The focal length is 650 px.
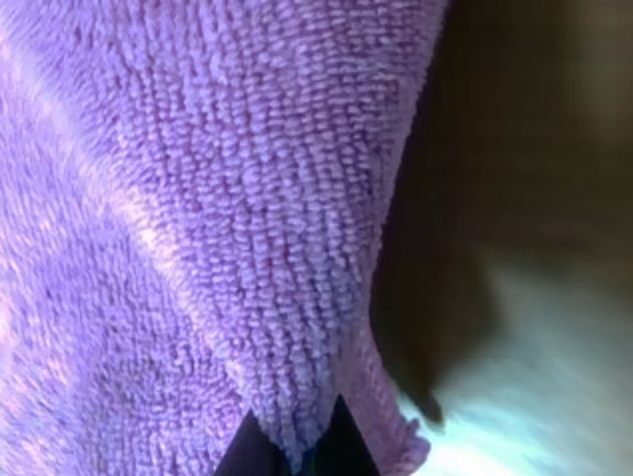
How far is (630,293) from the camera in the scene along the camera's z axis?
0.109m

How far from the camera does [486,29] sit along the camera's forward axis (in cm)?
10.8

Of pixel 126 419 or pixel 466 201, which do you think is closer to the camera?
pixel 466 201

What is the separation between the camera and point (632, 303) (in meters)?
0.109

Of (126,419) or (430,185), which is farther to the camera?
(126,419)

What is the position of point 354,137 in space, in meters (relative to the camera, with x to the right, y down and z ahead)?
(0.006, -0.015, 0.095)

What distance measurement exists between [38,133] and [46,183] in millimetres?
12

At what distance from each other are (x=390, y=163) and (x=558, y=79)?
0.032 m

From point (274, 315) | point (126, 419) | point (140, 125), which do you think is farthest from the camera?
point (126, 419)

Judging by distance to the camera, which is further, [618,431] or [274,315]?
[618,431]

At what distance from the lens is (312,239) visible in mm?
92

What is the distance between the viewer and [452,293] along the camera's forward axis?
0.121 m

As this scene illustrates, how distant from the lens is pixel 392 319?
127 millimetres

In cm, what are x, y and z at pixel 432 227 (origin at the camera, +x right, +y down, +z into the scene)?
(2.1, -0.2, 12.0)

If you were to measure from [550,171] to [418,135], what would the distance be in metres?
0.023

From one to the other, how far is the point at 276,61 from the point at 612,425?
8.4 cm

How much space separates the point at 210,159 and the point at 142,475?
0.079 meters

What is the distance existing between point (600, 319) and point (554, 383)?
1.4 cm

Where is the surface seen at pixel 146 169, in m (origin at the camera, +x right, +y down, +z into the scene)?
(-0.028, -0.011, 0.106)

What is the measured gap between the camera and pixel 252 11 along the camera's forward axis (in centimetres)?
10.2

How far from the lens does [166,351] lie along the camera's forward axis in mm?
137

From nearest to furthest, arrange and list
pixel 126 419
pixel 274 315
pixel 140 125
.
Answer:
pixel 274 315 → pixel 140 125 → pixel 126 419

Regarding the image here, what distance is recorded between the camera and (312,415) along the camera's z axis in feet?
0.268
